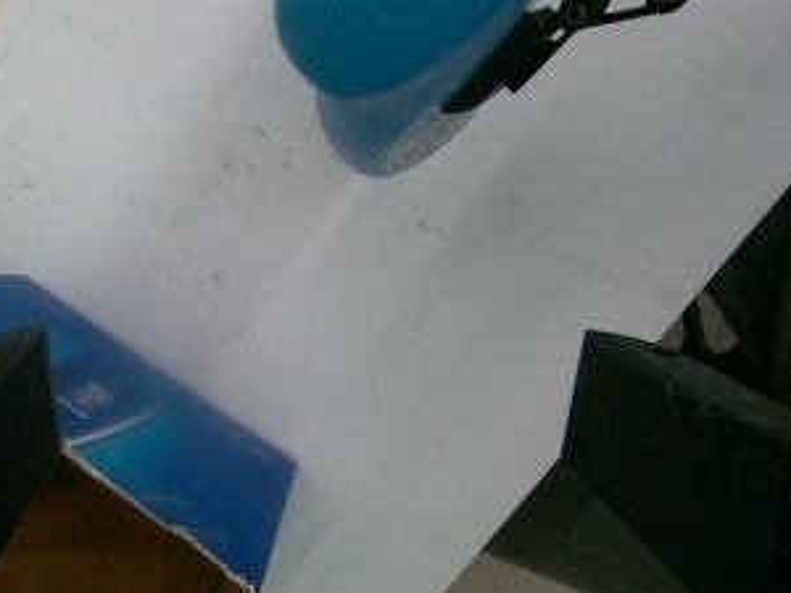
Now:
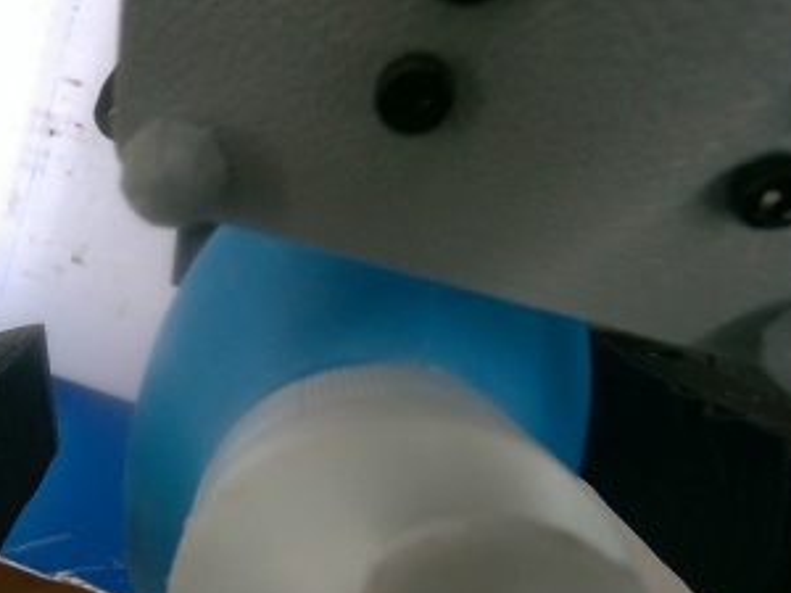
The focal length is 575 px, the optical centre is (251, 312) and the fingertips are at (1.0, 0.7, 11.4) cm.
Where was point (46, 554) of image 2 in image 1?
[166, 509]
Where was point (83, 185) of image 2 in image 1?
[241, 217]
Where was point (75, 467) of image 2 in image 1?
[174, 445]
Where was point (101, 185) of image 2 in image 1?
[259, 220]
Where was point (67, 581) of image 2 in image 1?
[182, 536]
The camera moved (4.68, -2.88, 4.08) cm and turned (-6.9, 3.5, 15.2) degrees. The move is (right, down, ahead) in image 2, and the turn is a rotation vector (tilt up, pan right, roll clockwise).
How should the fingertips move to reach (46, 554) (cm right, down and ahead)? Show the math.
Same point in image 1: (166, 509)
Lens distortion: small
Without the rotation = (166, 509) rotated by (6.9, -3.5, -15.2) degrees = (178, 456)
Parallax in x = 178 − 46 = 132 px
Pixels from centre = 178 − 251 = -73 px
Depth = (focal length × move right − pixels from centre × move ahead) / parallax = (575 × 4.68 − (-73) × 4.08) / 132 = (2691 − (-297.84)) / 132 = 2988.84 / 132 = 22.6 cm
Right of the camera ≈ -8.2 cm
Down from the camera ≈ 9.7 cm
From the fingertips = (right, down, depth) − fingertips = (-8.2, 9.7, 22.6) − (1.0, 0.7, 11.4) = (-9.2, 9.0, 11.2) cm
Between the fingers? no
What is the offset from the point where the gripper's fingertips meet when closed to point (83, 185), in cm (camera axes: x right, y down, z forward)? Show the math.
Same point in image 1: (241, 217)
Lens distortion: small
Without the rotation = (241, 217) rotated by (6.9, -3.5, -15.2) degrees = (171, 155)
Parallax in x = 171 − 83 = 88 px
Pixels from centre = 171 − 251 = -80 px
Depth = (focal length × move right − pixels from centre × move ahead) / parallax = (575 × 4.68 − (-80) × 4.08) / 88 = (2691 − (-326.4)) / 88 = 3017.4 / 88 = 34.3 cm
Right of the camera = (x − centre x) × depth / focal length = (83 − 251) × 34.3 / 575 = -10.0 cm
Down from the camera = (y − centre y) × depth / focal length = (185 − 312) × 34.3 / 575 = -7.6 cm
From the fingertips = (right, down, depth) − fingertips = (-10.0, -7.6, 34.3) − (1.0, 0.7, 11.4) = (-11.0, -8.3, 22.9) cm
Between the fingers? no
